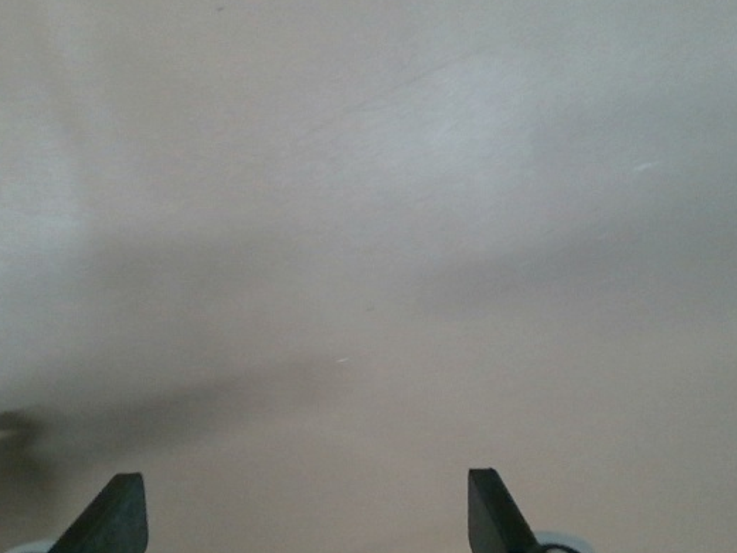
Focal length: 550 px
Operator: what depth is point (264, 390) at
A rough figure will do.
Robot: Approx. 0.36 meters.
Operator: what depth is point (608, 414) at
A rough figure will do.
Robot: Approx. 0.40 meters.
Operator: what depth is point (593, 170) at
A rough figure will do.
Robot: Approx. 0.37 meters.
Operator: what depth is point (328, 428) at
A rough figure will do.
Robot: Approx. 0.37 meters.
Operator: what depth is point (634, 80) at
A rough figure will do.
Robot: Approx. 0.37 meters.
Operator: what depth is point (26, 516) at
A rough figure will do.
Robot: Approx. 0.35 meters.
